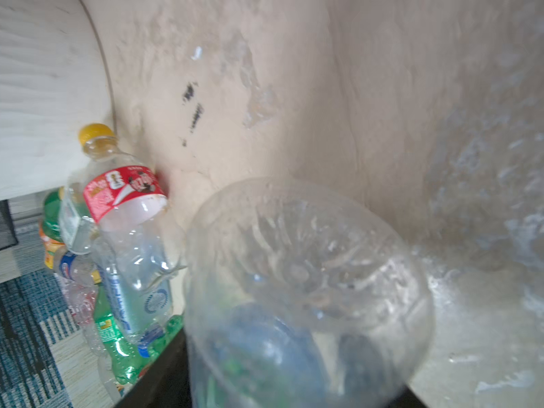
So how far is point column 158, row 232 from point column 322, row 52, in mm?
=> roughly 184 mm
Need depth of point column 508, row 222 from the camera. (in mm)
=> roughly 89 mm
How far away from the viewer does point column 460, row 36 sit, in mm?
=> roughly 84 mm
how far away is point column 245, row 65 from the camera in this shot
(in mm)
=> roughly 142 mm
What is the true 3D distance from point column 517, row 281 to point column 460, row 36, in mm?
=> roughly 91 mm
